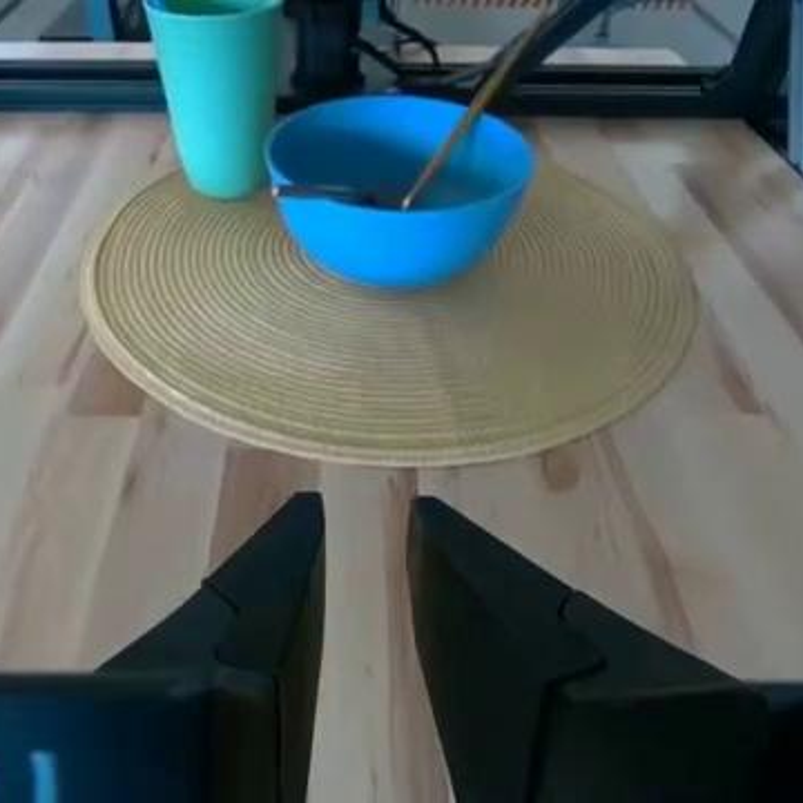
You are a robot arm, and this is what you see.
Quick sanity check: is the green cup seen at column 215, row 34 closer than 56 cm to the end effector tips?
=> Yes
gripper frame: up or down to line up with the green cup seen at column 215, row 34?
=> Up
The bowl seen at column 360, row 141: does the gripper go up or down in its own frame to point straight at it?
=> Up
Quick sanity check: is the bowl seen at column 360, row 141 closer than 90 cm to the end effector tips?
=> Yes
